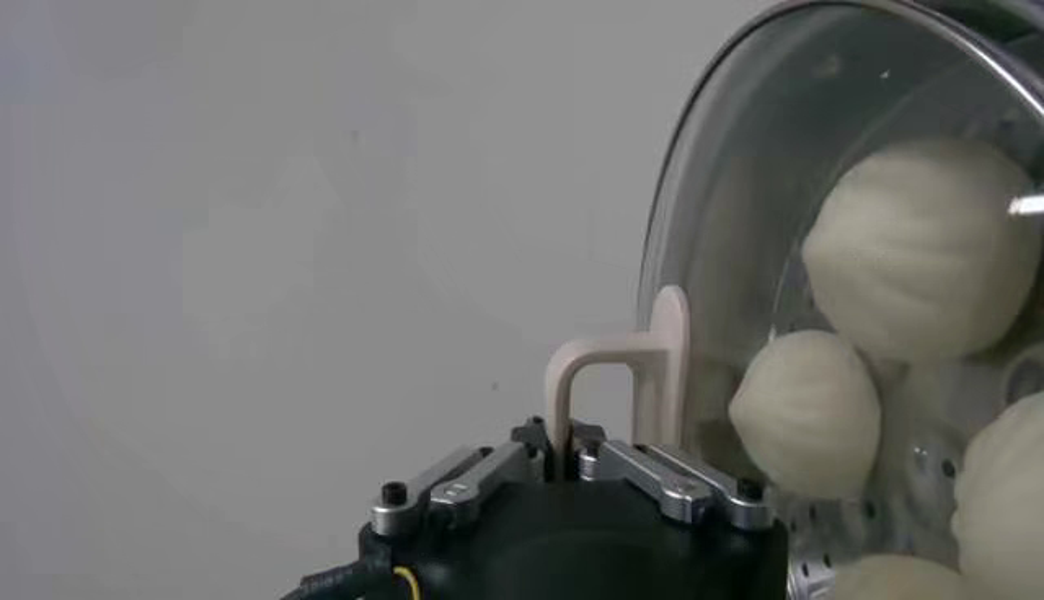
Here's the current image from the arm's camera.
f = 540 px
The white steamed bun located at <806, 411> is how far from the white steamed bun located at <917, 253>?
8.7 centimeters
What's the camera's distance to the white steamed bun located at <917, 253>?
16.9 centimeters
